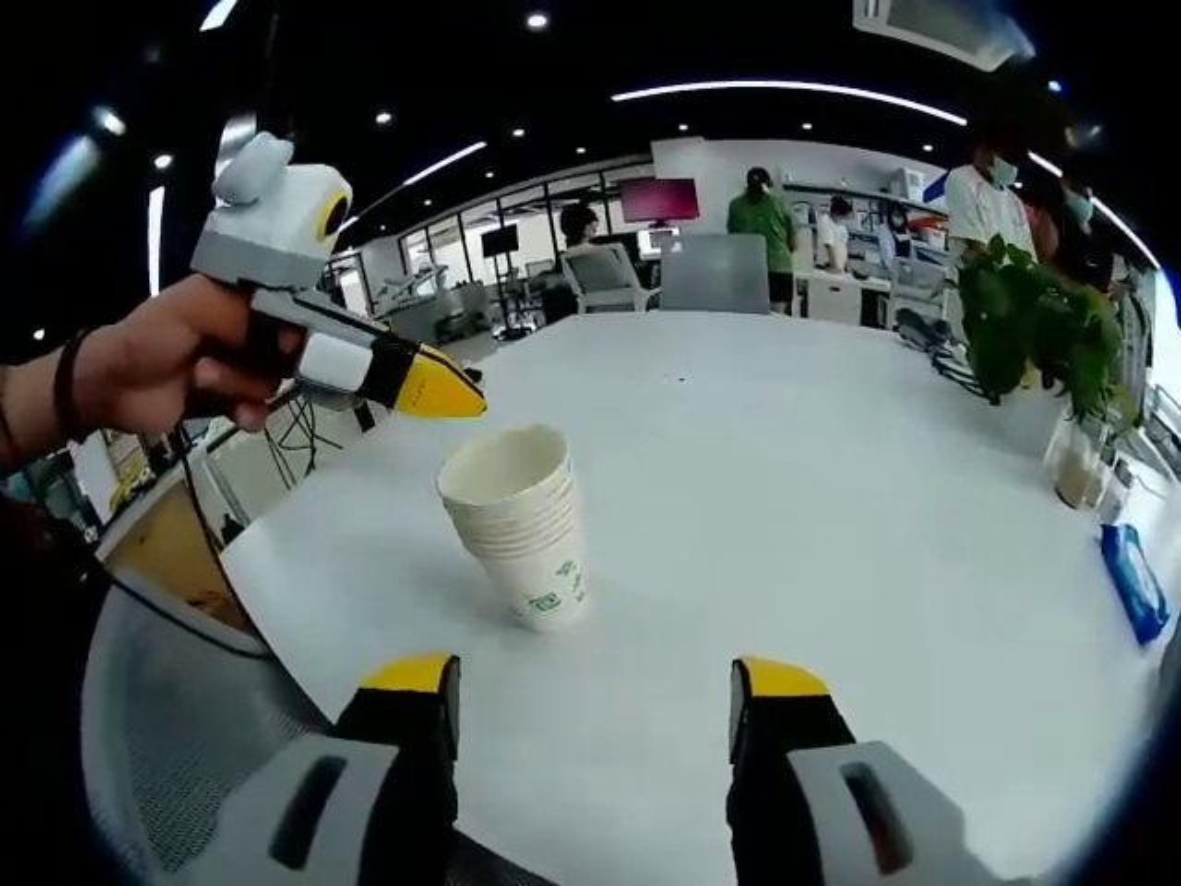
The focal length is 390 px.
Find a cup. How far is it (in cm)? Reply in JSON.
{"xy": [536, 502], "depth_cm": 18.9}
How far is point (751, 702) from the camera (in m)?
0.077
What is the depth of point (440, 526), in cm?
35.9
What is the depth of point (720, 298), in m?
1.431
